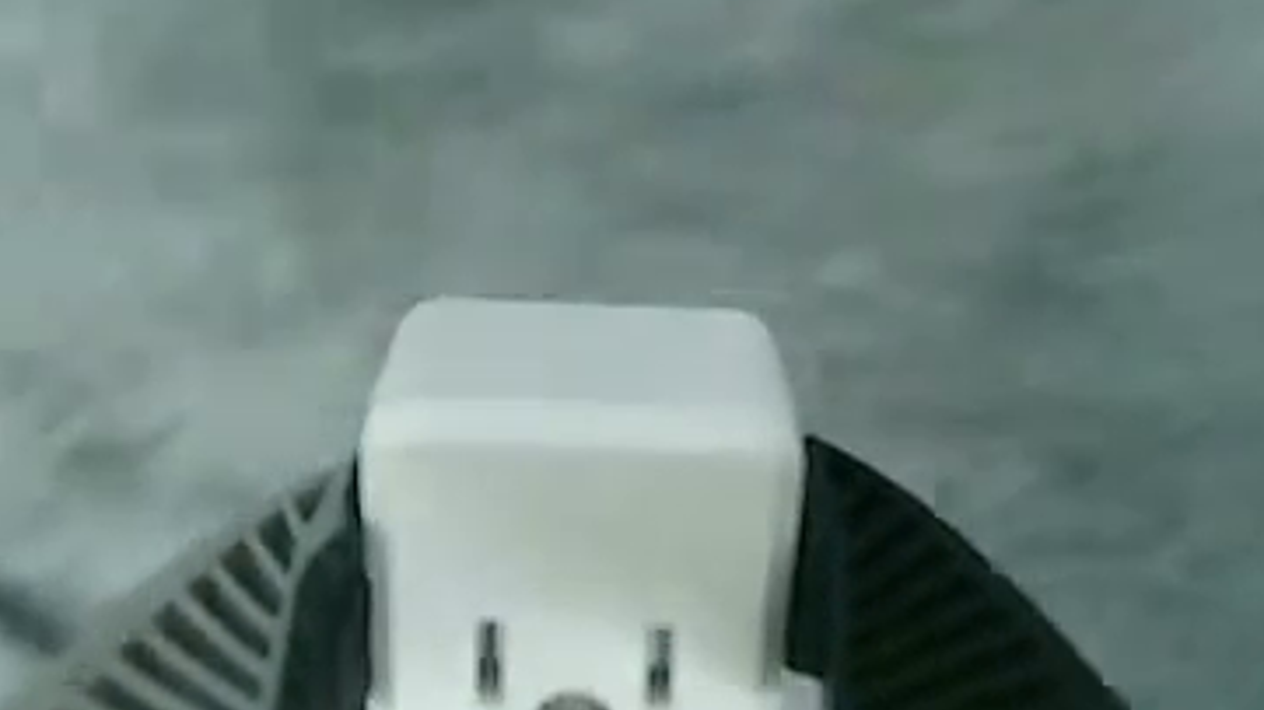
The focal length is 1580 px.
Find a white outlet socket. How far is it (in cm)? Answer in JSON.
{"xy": [572, 624], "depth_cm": 11.5}
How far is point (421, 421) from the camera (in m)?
0.110
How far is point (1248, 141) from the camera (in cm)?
17.7
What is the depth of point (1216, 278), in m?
0.186
